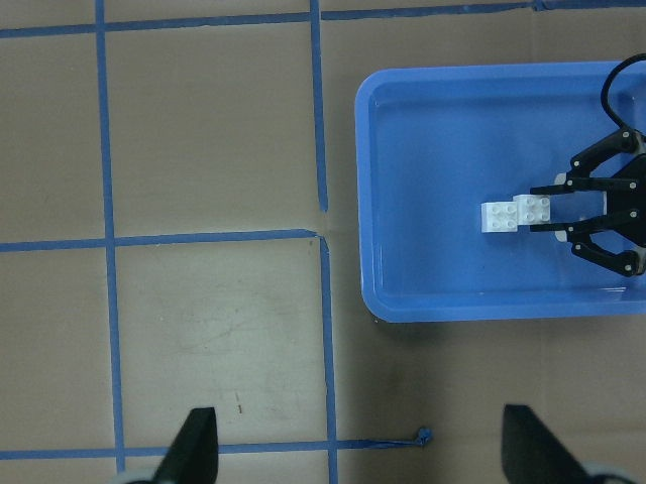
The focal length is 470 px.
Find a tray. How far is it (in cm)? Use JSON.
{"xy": [365, 202], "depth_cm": 48.9}
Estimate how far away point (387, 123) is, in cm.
51.8
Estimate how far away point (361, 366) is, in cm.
52.5
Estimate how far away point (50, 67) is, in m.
0.527
